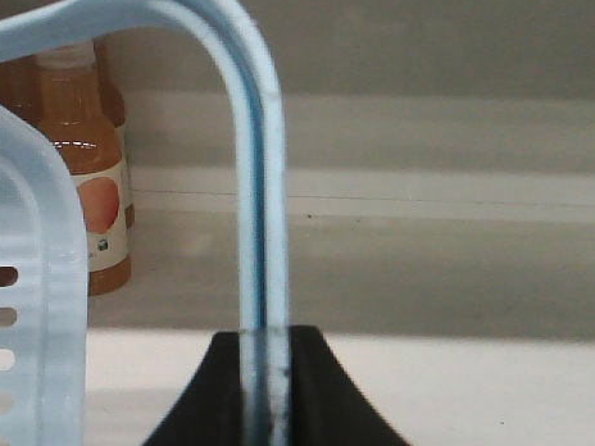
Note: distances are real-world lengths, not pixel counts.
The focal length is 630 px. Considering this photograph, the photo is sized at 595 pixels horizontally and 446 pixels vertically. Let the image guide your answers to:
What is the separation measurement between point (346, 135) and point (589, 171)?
244 mm

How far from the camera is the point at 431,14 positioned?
55.3cm

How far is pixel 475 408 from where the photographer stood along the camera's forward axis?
0.402m

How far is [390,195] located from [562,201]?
0.175 m

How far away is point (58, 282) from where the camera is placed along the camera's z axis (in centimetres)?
21.7

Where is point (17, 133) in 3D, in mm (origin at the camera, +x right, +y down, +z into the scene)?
(-86, -27, 190)

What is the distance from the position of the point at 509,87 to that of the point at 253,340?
551 millimetres

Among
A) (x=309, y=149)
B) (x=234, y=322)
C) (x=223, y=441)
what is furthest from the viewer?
(x=309, y=149)

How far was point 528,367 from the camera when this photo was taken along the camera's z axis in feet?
1.441

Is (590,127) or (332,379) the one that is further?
(590,127)

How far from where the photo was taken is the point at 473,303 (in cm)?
50.7

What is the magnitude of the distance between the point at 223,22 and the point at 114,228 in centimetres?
39.4

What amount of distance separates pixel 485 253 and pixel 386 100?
0.165m

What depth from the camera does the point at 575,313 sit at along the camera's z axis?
503 millimetres

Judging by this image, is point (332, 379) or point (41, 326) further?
point (41, 326)

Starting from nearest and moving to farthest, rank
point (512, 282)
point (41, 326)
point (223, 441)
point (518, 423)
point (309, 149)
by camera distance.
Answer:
point (223, 441) → point (41, 326) → point (518, 423) → point (512, 282) → point (309, 149)

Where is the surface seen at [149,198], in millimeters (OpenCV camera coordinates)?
(-146, -25, 615)

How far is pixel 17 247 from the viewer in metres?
0.212

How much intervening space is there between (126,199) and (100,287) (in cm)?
7.3

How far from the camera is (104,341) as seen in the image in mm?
444

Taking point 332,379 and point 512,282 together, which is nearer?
point 332,379

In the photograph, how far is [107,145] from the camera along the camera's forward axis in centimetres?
46.0

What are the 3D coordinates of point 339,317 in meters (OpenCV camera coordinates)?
(0.031, 0.071, 0.480)
